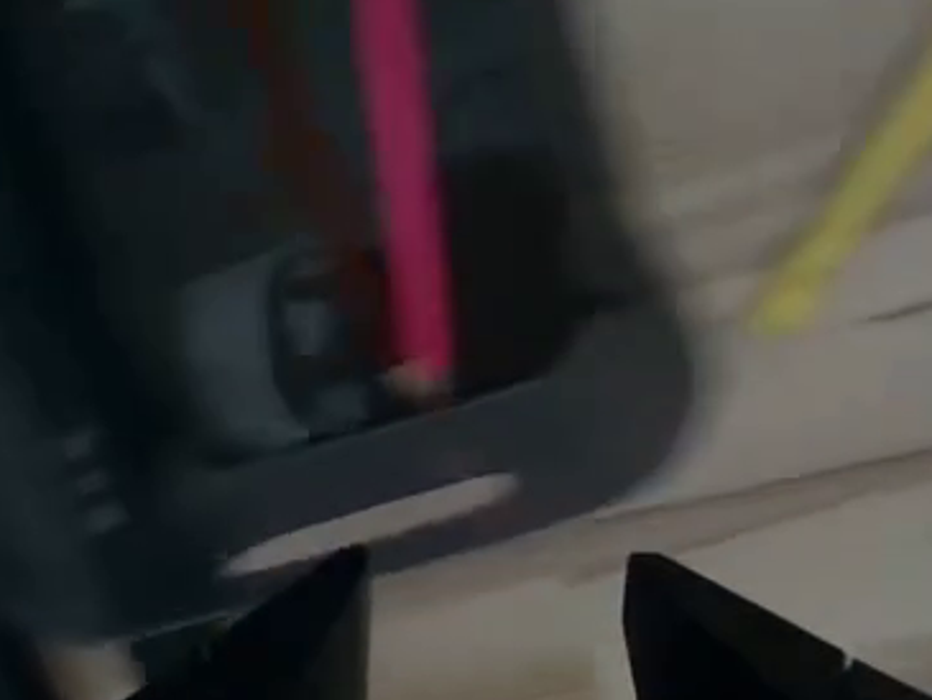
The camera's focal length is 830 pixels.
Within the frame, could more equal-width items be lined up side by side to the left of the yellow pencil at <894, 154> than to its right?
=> yes
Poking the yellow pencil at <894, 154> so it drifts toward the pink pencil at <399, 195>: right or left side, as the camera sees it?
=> right
